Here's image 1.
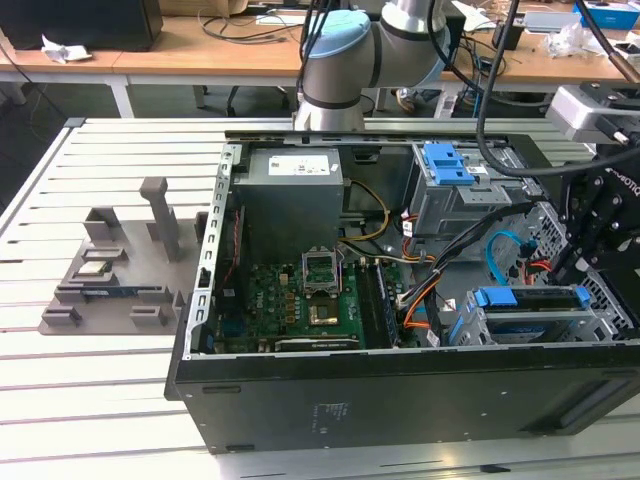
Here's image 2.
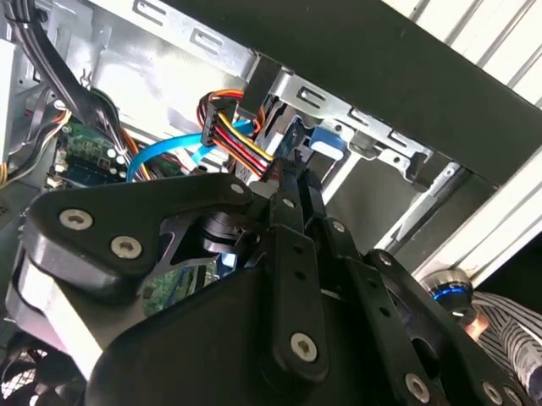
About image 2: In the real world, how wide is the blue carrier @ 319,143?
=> 12 mm
